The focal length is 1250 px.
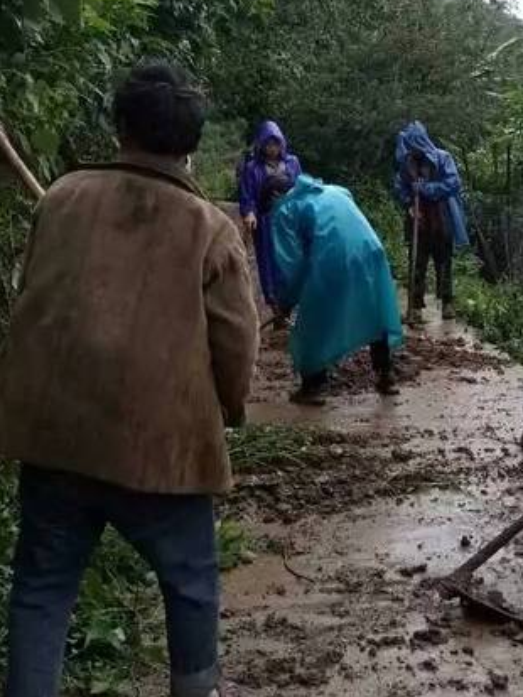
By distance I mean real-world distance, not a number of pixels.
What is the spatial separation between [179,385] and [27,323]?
1.28 ft

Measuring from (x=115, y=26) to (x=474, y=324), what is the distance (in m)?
5.78

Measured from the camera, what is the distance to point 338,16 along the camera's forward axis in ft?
51.8

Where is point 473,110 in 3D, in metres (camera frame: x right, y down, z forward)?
(2.78, -3.12, 16.13)

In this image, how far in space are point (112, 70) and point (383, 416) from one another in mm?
2892

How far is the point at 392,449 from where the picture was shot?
251 inches

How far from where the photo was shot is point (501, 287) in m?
11.6

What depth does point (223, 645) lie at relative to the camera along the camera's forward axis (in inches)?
161

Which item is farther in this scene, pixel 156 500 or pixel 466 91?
pixel 466 91

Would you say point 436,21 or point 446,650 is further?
point 436,21

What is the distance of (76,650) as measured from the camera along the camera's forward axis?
382cm

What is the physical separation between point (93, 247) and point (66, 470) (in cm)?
53

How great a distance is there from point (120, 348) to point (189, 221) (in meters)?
0.36

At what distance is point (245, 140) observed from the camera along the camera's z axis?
17.2 meters

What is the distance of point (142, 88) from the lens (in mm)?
3066

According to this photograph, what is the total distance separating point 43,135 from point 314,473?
2.35 metres

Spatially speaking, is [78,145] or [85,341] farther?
[78,145]

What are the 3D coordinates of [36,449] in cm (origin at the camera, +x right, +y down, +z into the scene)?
(-53, 23, 298)

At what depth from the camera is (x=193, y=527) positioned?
3229 mm

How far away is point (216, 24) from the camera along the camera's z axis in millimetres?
7553

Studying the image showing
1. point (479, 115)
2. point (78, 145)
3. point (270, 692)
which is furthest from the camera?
point (479, 115)

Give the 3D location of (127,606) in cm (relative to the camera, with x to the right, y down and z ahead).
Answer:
(-44, 84, 417)

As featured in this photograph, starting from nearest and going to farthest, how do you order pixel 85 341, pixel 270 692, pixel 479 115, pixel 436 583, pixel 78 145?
pixel 85 341 < pixel 270 692 < pixel 436 583 < pixel 78 145 < pixel 479 115
